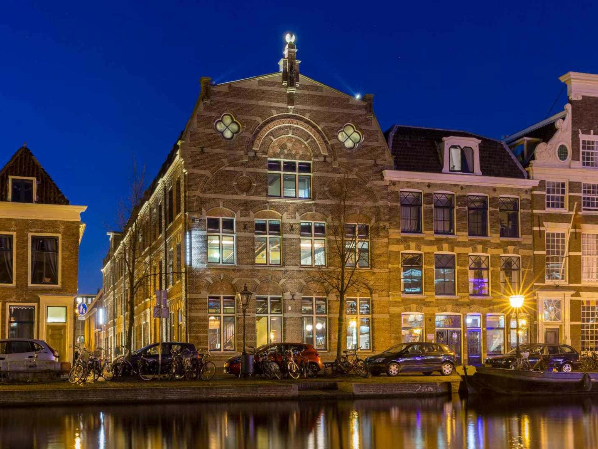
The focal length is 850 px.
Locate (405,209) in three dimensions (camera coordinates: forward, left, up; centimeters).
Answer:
(4422, -551, 79)

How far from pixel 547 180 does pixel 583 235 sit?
3589 mm

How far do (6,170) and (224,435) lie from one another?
978 inches

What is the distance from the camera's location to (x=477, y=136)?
46986 millimetres

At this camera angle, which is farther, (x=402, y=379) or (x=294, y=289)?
(x=294, y=289)

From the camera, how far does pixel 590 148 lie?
46718 mm

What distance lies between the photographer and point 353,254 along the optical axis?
4243 centimetres

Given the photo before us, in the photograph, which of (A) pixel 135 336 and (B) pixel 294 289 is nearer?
(B) pixel 294 289

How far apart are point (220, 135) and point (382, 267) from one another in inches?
409

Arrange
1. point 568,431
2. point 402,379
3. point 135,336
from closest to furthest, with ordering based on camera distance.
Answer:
point 568,431 → point 402,379 → point 135,336

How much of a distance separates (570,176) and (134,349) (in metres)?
30.0

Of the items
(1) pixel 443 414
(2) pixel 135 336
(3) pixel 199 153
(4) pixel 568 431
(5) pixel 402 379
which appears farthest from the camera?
(2) pixel 135 336

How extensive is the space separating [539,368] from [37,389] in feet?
65.4

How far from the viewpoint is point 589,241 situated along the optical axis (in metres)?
46.3

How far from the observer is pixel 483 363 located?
42839 mm

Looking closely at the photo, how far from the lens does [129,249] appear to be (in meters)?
48.6

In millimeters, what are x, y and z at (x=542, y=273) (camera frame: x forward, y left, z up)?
(45366, -13031, -2606)

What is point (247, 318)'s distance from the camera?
1599 inches

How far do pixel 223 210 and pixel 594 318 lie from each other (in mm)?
21062

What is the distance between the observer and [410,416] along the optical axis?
23.3 meters

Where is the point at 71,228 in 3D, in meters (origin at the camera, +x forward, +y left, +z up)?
(40.64, 10.79, -0.21)

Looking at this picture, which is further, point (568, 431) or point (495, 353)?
point (495, 353)

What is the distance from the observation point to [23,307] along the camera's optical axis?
130ft
